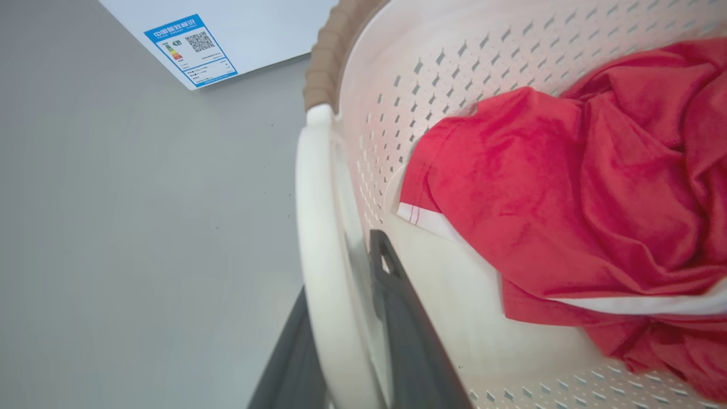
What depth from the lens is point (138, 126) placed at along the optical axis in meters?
0.26
